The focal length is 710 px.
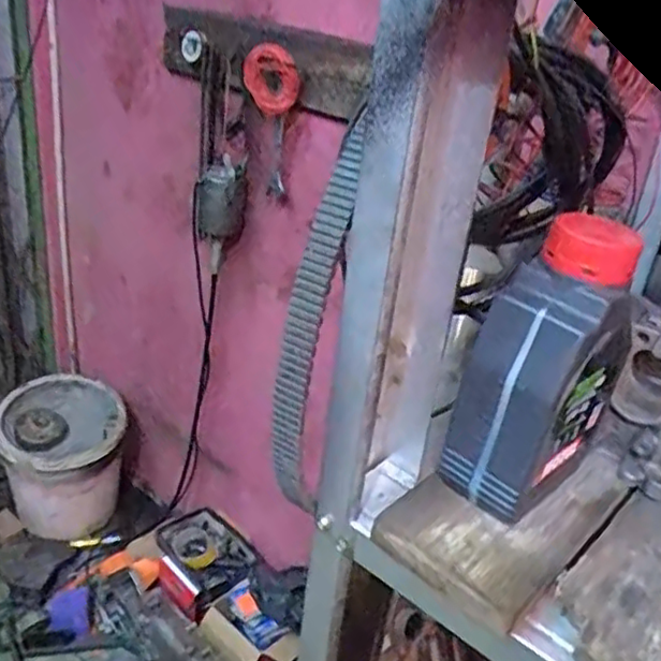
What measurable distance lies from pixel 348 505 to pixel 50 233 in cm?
136.1

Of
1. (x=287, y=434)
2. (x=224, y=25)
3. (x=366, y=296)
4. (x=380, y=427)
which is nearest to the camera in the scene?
(x=366, y=296)

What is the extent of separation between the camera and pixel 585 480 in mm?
508

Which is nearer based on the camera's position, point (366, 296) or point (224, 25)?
point (366, 296)

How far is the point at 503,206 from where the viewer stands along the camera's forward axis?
0.65 meters

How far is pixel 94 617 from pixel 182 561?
219 millimetres

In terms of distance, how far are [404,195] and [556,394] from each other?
14.7cm

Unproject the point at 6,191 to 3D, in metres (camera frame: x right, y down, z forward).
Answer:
(-0.681, -0.293, 1.490)

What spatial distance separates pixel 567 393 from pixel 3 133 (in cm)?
129.3

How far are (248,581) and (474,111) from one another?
4.377ft

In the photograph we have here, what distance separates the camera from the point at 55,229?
1602 millimetres

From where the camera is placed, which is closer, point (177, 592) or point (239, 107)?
point (239, 107)

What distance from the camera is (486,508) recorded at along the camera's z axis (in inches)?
18.21

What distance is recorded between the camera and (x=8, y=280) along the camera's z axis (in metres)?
1.64

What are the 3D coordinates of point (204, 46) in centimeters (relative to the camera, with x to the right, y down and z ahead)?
(-20.6, -46.4, 115.7)

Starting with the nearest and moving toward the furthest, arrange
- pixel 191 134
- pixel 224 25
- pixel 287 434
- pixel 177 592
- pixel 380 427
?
pixel 287 434, pixel 380 427, pixel 224 25, pixel 191 134, pixel 177 592

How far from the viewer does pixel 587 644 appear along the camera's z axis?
15.46 inches

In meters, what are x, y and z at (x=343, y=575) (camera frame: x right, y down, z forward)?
(0.010, 0.174, 0.501)

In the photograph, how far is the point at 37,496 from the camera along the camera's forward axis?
5.159 feet

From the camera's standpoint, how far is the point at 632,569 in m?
0.45

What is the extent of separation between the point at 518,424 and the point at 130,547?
1.49 m

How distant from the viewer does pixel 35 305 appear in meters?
1.74
